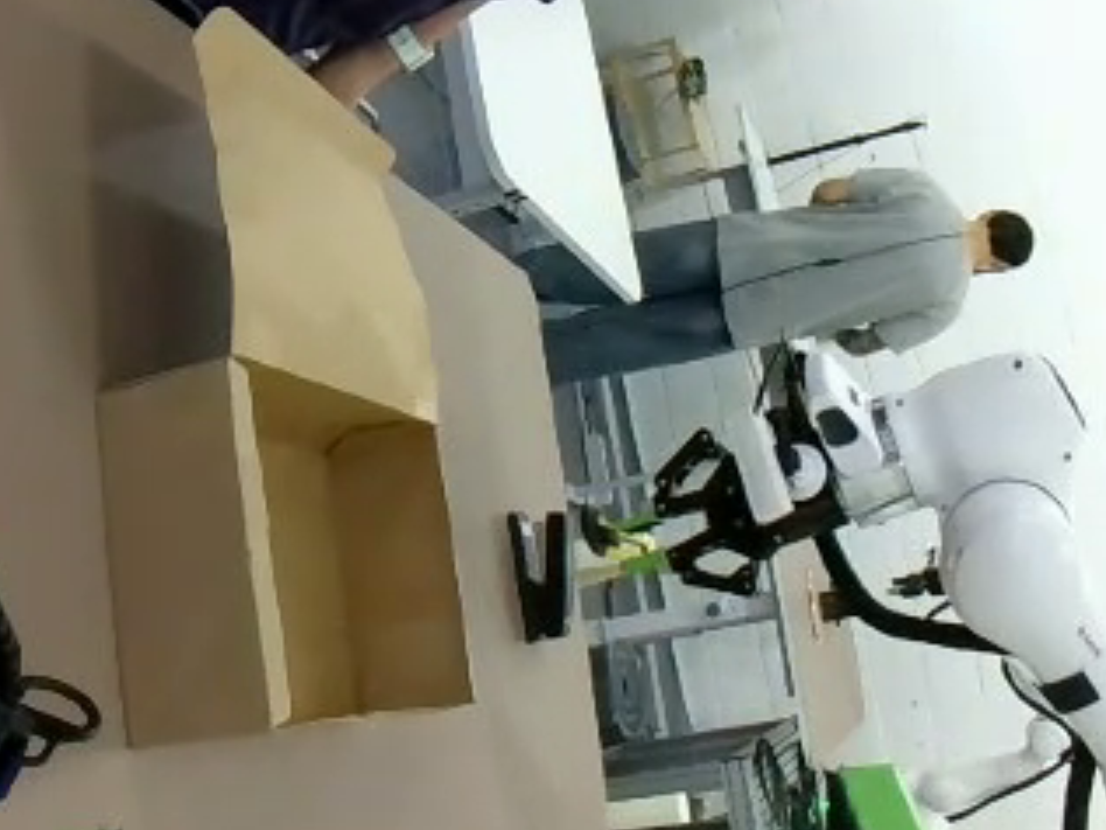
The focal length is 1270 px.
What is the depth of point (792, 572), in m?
2.610
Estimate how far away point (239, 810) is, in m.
0.675
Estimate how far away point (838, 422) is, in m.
0.840
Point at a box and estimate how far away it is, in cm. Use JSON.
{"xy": [204, 467], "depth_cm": 59.6}
